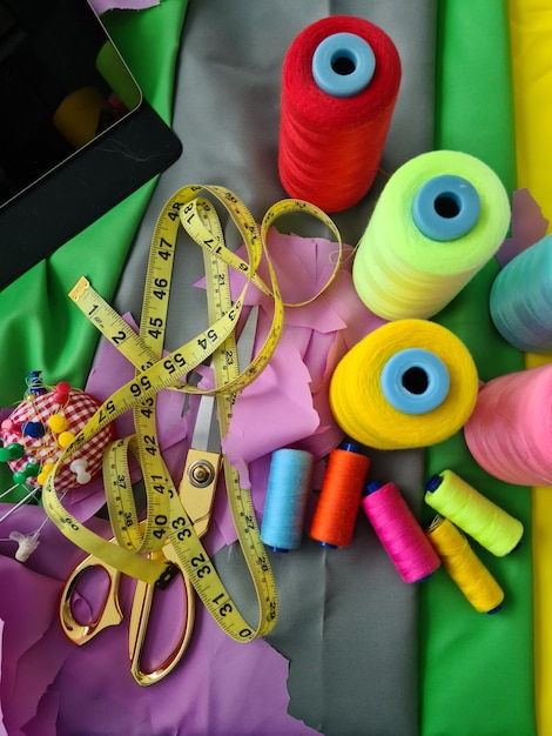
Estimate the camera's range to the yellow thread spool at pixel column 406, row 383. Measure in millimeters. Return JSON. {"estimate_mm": 597}
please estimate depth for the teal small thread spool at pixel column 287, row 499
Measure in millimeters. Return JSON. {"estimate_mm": 634}
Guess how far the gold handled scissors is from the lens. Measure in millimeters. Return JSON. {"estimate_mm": 645}
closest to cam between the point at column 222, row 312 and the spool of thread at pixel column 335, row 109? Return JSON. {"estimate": "spool of thread at pixel column 335, row 109"}
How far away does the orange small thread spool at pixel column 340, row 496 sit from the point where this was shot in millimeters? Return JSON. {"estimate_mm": 638}
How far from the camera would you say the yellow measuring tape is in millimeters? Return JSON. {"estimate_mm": 666}
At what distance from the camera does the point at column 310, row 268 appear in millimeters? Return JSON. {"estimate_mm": 693}
